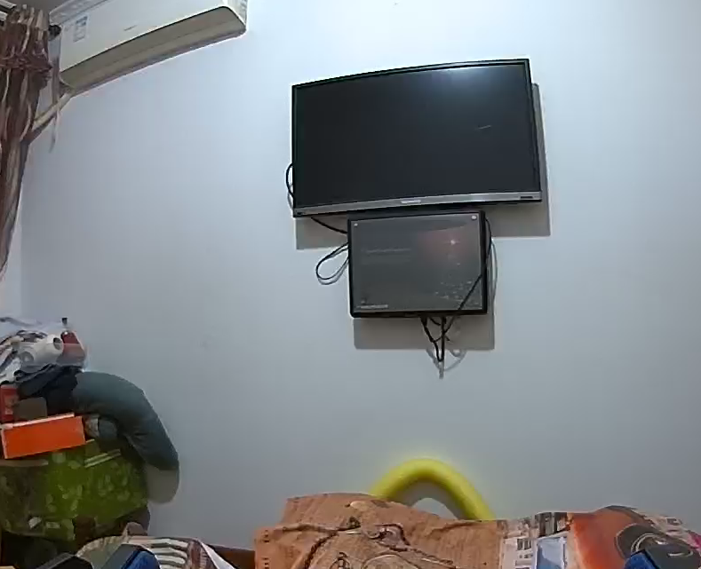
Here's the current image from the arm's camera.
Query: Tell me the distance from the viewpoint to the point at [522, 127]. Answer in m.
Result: Around 1.48 metres
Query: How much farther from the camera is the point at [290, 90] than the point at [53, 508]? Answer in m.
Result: Around 0.33 metres
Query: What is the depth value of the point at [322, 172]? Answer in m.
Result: Around 1.64 metres
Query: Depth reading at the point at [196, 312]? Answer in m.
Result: Around 1.84 metres
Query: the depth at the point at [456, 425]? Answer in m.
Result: Around 1.55 metres
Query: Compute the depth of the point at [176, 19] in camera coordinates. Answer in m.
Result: Around 1.77 metres
